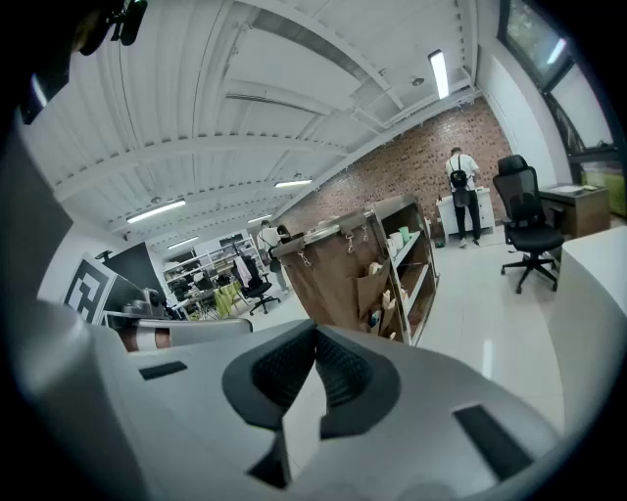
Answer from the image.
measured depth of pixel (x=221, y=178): 2.89m
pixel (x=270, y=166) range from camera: 3.27m
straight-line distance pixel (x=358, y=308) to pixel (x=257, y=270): 2.97m
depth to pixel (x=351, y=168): 3.77m
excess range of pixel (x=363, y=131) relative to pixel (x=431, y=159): 0.54m
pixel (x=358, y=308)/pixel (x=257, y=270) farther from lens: pixel (x=257, y=270)
